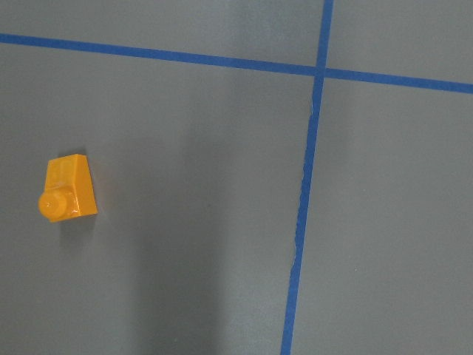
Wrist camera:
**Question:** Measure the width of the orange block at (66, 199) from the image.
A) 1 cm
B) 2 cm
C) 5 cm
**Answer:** C)

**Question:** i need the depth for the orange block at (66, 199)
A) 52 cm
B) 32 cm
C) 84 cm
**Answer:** B)

